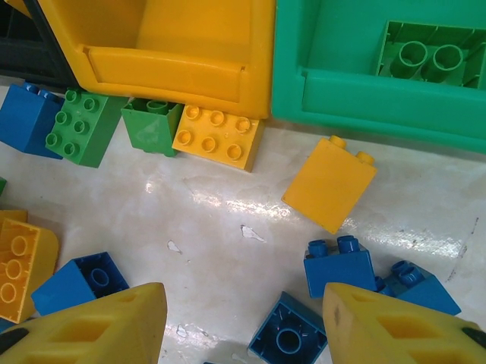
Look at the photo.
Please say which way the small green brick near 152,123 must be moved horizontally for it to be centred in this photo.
right
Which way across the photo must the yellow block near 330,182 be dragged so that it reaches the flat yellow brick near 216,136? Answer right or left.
left
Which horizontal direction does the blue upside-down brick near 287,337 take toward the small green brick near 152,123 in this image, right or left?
left
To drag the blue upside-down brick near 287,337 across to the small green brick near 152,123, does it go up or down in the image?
up
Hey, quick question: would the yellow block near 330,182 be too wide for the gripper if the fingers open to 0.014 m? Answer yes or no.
yes
